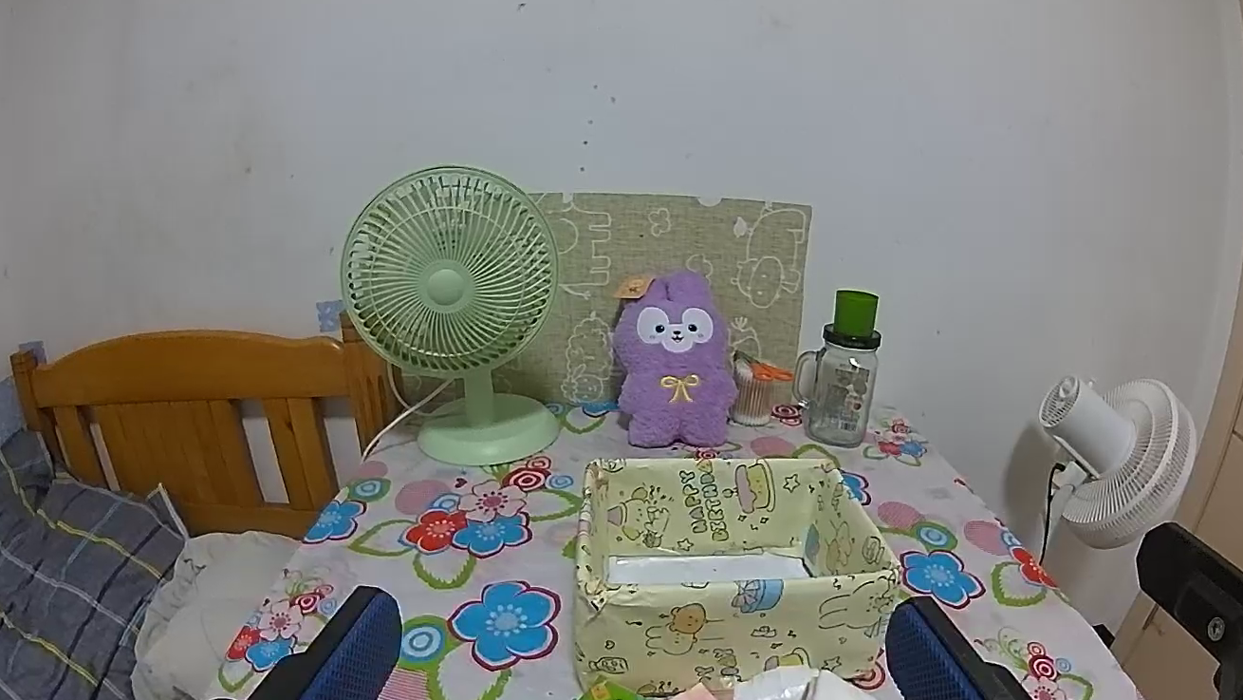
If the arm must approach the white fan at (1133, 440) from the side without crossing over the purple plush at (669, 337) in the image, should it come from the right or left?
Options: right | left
right
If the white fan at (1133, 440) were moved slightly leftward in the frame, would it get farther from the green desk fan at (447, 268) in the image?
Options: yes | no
no
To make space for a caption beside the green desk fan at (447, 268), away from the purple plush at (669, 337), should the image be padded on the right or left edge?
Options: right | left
left
